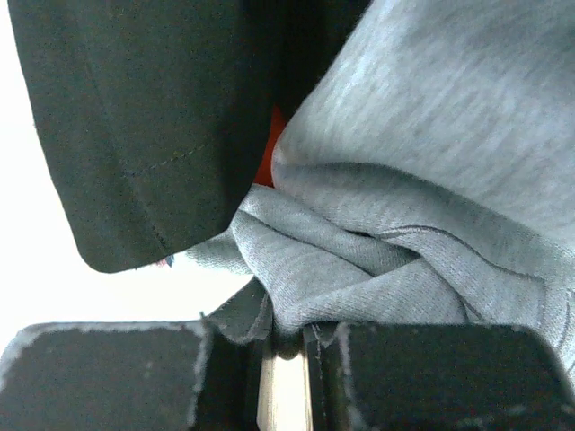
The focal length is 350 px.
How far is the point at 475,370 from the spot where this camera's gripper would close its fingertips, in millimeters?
120

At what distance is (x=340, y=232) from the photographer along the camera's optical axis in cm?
11.1

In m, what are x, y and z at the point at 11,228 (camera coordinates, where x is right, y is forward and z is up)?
(-0.600, 0.743, -0.023)

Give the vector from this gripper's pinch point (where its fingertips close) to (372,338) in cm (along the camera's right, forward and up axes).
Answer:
(0.9, -11.6, 0.5)

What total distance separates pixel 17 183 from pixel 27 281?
21.4 centimetres

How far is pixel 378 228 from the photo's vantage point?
0.336ft

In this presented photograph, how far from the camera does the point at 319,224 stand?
113 mm

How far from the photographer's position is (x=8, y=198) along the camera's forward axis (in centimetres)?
74.3

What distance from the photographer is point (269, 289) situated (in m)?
0.096

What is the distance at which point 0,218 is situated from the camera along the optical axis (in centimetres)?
73.4

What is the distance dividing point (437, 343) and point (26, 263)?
3.076 ft

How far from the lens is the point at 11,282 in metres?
0.739

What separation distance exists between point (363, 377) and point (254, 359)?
2.0cm

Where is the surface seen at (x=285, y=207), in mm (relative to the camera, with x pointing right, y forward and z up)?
(-2, 119, 3)

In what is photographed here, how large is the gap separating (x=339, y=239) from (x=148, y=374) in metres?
0.083

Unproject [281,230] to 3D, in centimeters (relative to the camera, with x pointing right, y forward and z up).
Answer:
(-0.3, 11.8, -0.4)

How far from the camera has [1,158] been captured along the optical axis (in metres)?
0.738

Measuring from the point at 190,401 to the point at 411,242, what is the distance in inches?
3.21

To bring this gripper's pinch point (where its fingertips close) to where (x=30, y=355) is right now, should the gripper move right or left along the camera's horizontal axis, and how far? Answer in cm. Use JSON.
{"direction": "left", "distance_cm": 2.3}

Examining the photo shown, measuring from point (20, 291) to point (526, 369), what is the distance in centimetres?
94.7

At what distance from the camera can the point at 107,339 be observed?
0.033m
